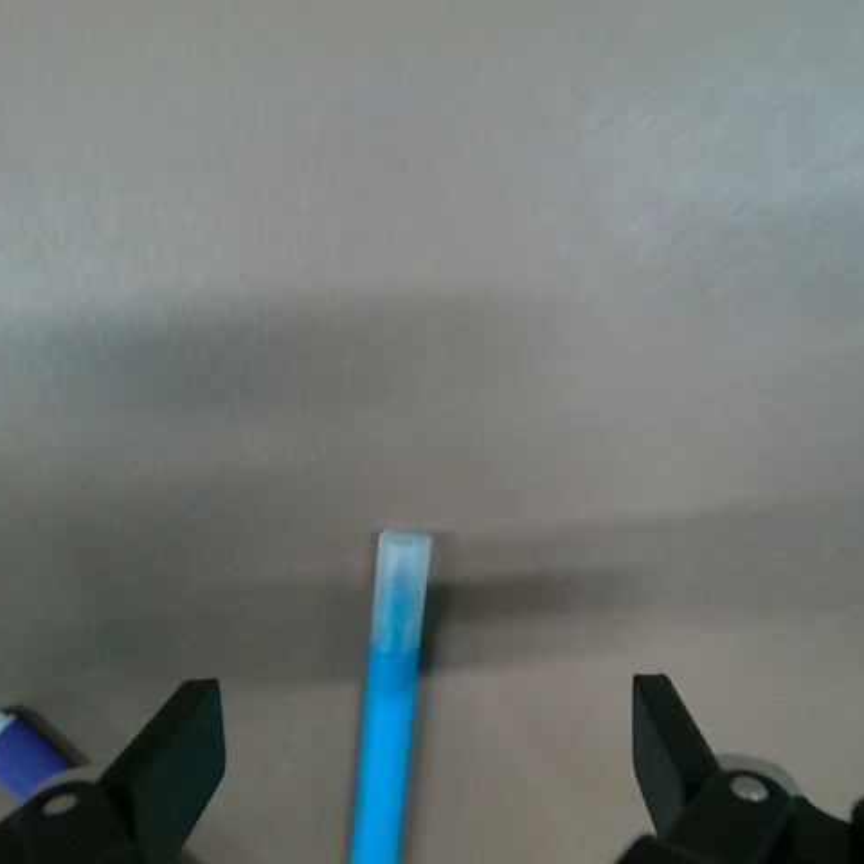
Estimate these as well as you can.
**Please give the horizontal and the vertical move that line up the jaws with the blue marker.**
left 15 millimetres and down 36 millimetres

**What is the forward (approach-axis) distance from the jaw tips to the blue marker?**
~49 millimetres

